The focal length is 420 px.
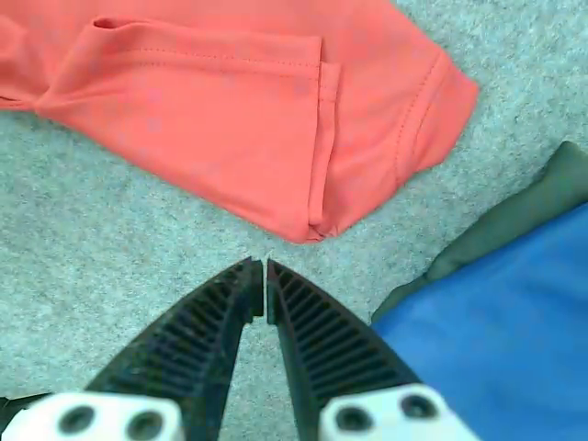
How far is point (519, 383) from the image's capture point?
0.684 feet

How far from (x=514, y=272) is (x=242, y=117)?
15.0 cm

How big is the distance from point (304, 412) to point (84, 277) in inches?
7.69

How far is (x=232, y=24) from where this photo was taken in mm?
194

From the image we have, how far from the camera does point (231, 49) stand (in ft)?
0.649

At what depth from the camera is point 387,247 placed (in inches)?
9.42

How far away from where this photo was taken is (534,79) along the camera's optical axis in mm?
208

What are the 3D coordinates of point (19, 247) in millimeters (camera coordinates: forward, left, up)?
(231, 149, -17)

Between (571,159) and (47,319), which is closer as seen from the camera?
(571,159)

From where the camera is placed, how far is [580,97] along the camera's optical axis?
212 millimetres

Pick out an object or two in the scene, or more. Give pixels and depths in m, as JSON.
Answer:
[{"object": "dark green shirt", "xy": [514, 221], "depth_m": 0.209}]

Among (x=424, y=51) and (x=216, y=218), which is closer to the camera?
(x=424, y=51)

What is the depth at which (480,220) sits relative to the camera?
0.231 meters

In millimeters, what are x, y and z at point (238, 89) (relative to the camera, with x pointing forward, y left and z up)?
(204, 25, 62)

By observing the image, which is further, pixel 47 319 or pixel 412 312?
pixel 47 319

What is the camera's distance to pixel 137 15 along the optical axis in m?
0.191

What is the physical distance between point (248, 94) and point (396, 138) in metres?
0.075

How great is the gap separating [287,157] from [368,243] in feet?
0.235
